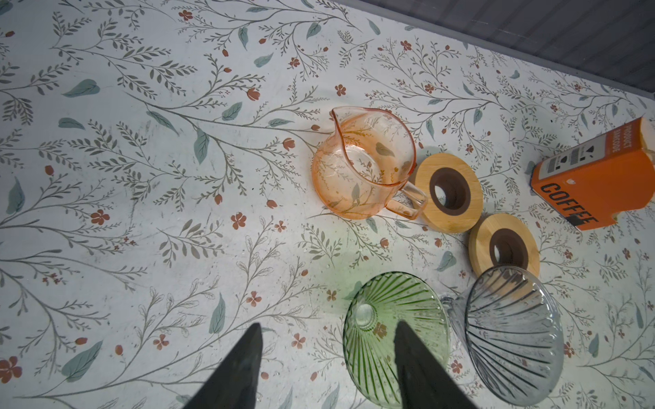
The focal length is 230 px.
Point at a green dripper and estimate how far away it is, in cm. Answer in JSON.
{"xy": [368, 339], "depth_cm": 23.7}
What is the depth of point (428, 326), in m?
0.21
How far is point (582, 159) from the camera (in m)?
0.31
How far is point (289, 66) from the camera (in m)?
0.31
